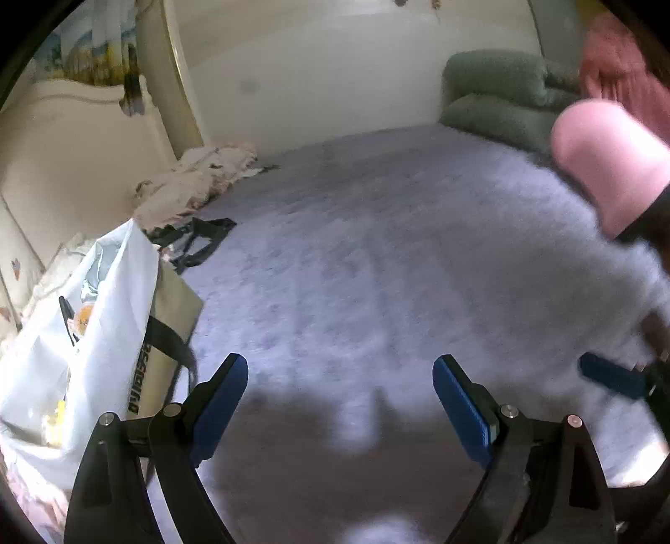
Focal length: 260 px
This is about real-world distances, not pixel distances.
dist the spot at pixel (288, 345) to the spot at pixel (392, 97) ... 1.16 m.
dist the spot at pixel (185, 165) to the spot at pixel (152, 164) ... 0.28 m.
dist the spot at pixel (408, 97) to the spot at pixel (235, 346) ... 1.20 m.
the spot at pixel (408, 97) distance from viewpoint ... 0.91 m.
